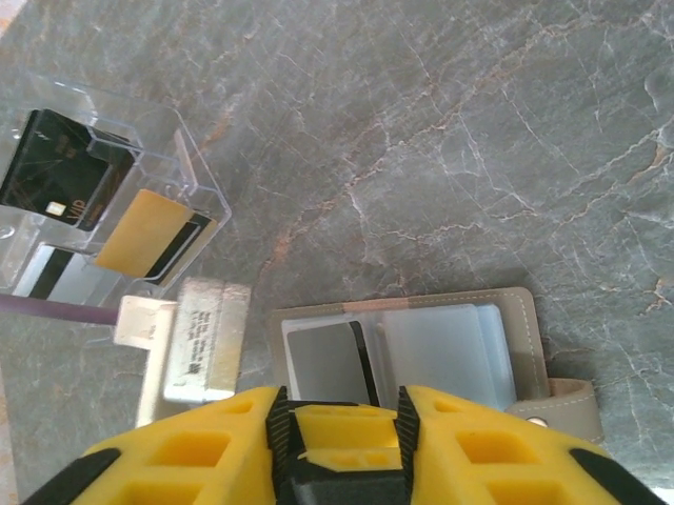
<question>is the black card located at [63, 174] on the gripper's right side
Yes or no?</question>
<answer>no</answer>
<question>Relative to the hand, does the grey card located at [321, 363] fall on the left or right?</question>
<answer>Left, I think.</answer>
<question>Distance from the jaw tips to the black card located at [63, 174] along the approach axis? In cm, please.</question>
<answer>Approx. 18.8 centimetres.</answer>
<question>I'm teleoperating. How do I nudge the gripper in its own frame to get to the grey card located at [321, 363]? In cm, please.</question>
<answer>The gripper should go 1.2 centimetres left, 8.9 centimetres down and 11.4 centimetres forward.</answer>
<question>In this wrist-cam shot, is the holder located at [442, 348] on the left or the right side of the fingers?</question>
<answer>Should be right.</answer>
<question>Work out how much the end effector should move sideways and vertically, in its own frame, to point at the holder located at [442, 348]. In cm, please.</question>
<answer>The sideways and vertical offset from the gripper's axis to the holder located at [442, 348] is 4.7 centimetres right and 5.3 centimetres down.</answer>
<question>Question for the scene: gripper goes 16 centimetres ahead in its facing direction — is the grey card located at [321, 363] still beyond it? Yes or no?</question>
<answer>no</answer>
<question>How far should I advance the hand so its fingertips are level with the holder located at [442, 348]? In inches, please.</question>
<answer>3.3 inches in the pointing direction.</answer>
